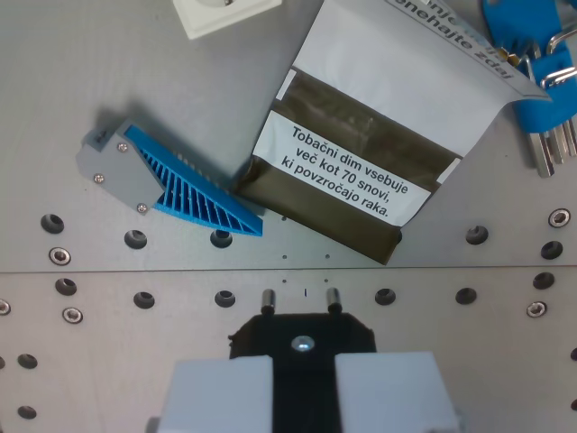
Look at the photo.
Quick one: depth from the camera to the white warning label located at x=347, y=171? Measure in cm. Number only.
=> 41.4
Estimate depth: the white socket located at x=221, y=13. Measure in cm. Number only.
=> 32.6
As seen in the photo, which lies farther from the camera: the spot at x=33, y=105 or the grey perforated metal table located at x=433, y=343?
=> grey perforated metal table located at x=433, y=343
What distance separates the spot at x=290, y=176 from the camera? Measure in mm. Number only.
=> 413
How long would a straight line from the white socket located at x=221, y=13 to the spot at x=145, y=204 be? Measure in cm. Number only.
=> 14.4
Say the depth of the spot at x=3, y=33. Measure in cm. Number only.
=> 37.7
